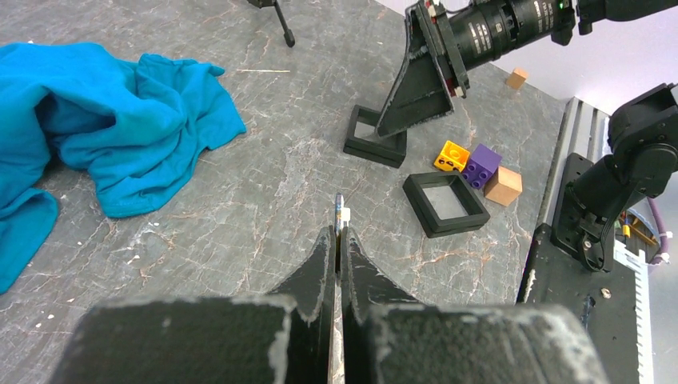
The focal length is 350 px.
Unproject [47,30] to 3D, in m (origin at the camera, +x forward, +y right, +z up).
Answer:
(0.395, -0.342, 0.187)

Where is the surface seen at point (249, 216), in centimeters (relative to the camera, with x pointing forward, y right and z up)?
(31.3, -8.6, -2.1)

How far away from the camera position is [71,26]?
409 millimetres

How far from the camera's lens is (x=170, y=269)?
0.266 meters

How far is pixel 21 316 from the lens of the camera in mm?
223

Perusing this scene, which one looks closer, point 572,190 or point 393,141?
point 393,141

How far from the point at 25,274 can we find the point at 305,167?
0.236 meters

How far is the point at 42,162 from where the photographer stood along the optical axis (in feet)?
0.864

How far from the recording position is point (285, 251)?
0.984 feet

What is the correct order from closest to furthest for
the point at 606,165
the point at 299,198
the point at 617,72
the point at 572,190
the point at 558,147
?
the point at 299,198 < the point at 606,165 < the point at 572,190 < the point at 558,147 < the point at 617,72

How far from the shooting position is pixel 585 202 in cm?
41.4

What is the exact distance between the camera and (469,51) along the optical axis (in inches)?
12.94

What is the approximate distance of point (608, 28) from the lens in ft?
1.846

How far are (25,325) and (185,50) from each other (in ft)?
1.131

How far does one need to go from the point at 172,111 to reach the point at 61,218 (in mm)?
119

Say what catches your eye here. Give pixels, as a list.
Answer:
- brooch (339,210)

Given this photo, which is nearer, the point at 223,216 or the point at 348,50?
the point at 223,216

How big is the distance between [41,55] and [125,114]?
0.390 feet
